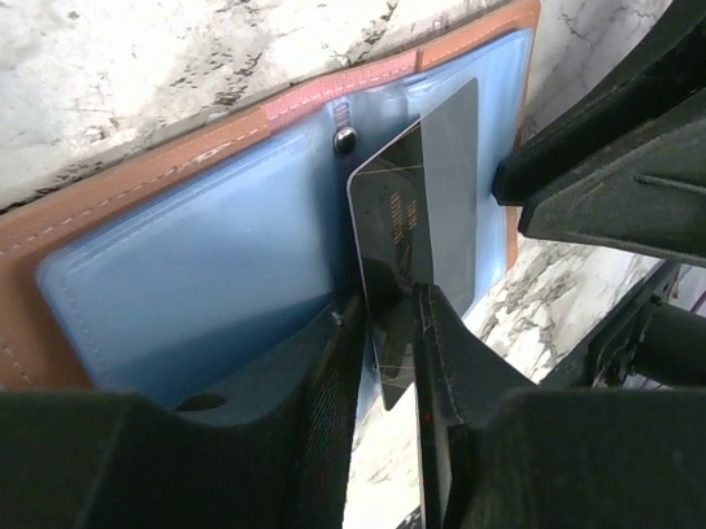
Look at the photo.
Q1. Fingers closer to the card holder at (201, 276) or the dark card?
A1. That's the dark card.

